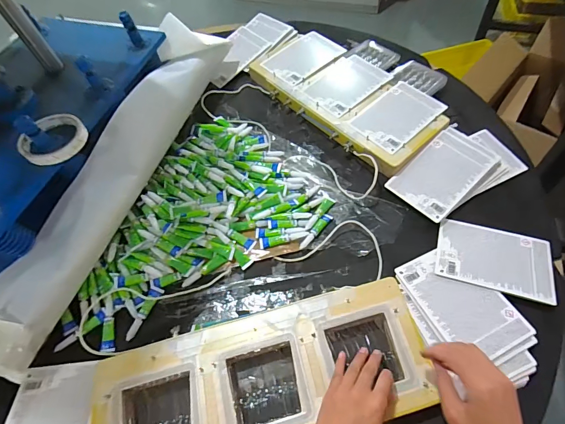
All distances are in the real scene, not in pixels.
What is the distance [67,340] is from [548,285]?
0.717 metres

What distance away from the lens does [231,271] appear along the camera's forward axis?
570 millimetres

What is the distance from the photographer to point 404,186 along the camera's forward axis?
0.601 metres

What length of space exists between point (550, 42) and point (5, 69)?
1725mm

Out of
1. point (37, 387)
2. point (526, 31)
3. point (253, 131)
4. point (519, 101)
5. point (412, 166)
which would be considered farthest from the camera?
point (526, 31)

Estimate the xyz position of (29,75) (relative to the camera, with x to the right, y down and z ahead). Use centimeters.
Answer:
(-44.9, -24.5, 66.6)

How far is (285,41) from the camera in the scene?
0.831 meters

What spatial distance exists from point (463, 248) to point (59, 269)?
608 mm

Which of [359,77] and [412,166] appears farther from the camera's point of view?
[359,77]

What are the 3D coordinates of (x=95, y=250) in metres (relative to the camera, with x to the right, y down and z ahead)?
(-0.287, 0.060, 0.570)

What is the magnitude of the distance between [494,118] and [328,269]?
1.574ft

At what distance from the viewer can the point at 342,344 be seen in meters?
0.467

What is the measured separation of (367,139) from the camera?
0.636 meters

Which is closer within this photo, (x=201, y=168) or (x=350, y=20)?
(x=201, y=168)

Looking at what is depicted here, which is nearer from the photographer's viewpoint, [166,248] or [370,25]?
[166,248]

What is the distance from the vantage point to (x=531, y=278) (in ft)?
1.608

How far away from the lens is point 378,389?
1.258ft

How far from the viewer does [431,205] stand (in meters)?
0.569

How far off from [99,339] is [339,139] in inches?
20.45

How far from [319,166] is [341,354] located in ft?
1.139

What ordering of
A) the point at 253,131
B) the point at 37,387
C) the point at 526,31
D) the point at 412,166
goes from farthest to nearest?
the point at 526,31
the point at 253,131
the point at 412,166
the point at 37,387

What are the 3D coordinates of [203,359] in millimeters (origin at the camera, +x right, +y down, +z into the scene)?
(-102, 194, 470)

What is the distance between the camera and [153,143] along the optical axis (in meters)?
0.632
